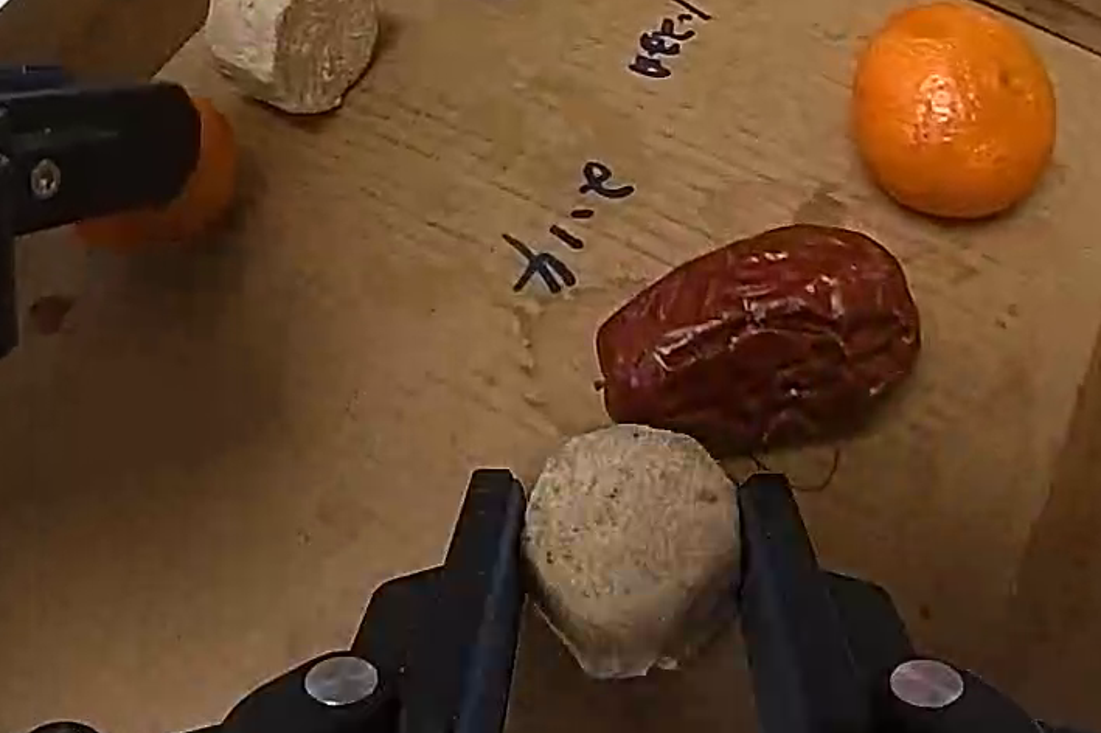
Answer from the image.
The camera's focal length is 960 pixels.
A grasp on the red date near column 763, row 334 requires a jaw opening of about 30 mm.
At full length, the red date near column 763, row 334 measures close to 44 mm.
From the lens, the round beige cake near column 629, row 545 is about 107 mm away.
